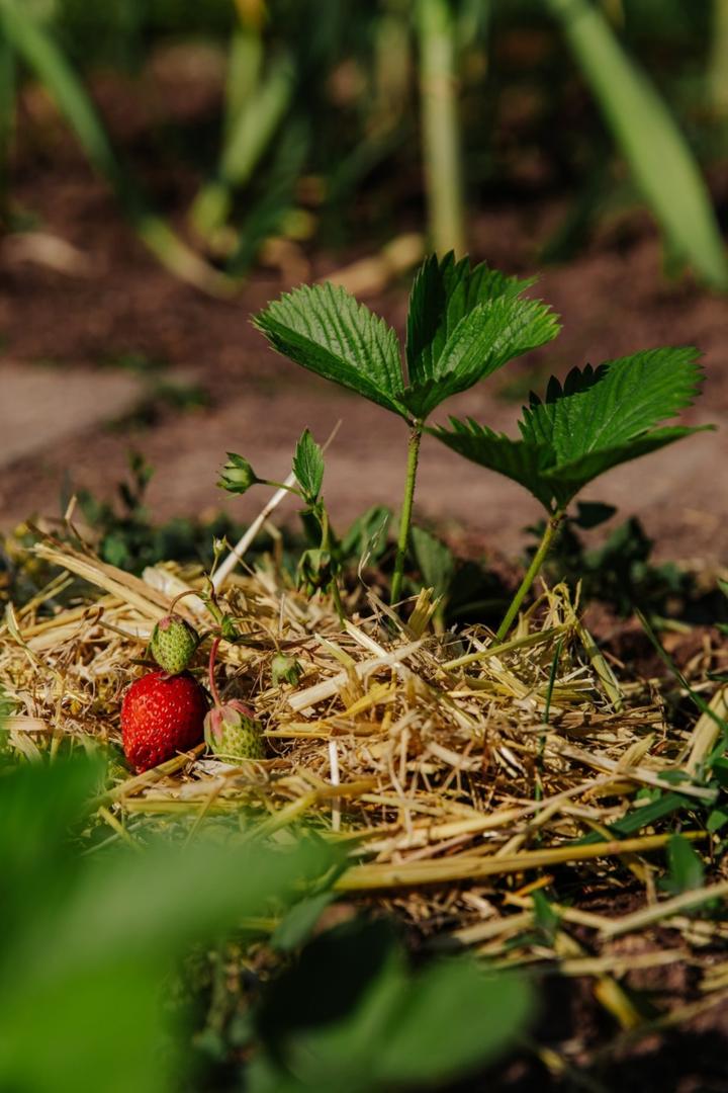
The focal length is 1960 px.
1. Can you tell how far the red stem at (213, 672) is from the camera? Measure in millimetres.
The red stem at (213, 672) sits about 644 mm away.
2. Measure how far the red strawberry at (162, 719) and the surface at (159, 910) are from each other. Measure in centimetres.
They're about 19.0 cm apart.
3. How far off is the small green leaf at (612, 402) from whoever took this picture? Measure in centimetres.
Maybe 61.1 cm.
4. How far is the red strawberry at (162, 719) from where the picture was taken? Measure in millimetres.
620 mm or so.
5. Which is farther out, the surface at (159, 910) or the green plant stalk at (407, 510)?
The green plant stalk at (407, 510), I'd say.
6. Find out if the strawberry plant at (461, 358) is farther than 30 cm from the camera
yes
